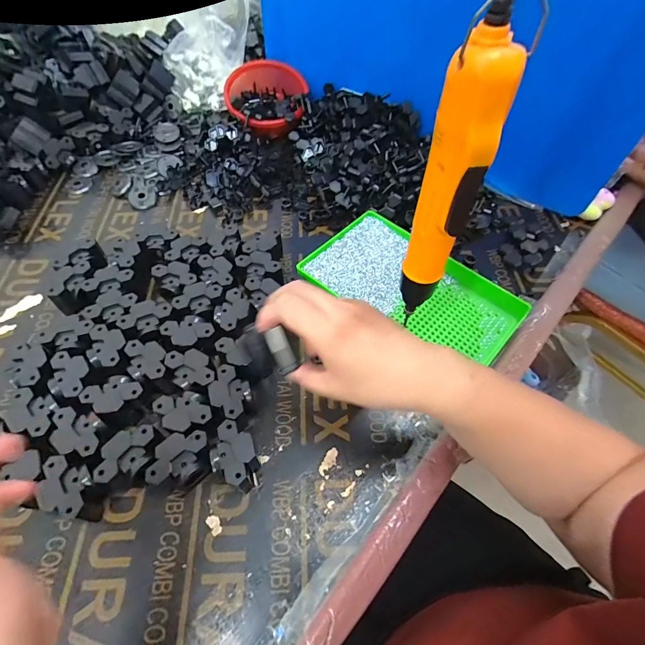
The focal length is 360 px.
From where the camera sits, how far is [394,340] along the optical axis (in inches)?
10.57

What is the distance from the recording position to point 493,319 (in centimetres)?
44.7

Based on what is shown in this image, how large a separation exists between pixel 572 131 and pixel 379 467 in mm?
611

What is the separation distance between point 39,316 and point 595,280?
1141 millimetres

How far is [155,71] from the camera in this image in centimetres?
65.3

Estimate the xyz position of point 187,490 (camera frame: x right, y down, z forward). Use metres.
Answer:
(-0.129, 0.160, 0.345)

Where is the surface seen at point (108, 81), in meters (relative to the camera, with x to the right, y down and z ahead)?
(-0.364, -0.410, 0.617)

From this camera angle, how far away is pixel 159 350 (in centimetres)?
38.1

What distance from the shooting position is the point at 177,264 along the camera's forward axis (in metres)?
0.446

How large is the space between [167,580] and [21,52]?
0.813 metres

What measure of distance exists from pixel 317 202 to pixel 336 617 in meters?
0.499

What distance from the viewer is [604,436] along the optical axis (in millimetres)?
312

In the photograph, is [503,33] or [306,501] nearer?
[503,33]

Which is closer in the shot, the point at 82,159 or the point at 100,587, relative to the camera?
the point at 100,587

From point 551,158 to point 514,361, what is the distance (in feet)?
1.443

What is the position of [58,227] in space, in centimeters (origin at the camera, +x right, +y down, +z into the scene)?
(-39.6, -14.3, 54.4)

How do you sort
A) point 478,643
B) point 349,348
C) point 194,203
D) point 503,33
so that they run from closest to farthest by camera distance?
point 503,33, point 349,348, point 478,643, point 194,203

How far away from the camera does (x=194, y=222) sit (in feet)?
1.803

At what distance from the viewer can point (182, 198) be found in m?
0.575

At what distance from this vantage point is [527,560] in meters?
0.424

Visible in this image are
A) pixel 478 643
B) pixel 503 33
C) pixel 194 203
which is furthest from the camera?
pixel 194 203

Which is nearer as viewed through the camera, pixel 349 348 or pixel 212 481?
pixel 349 348

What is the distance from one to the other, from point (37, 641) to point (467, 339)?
16.58 inches
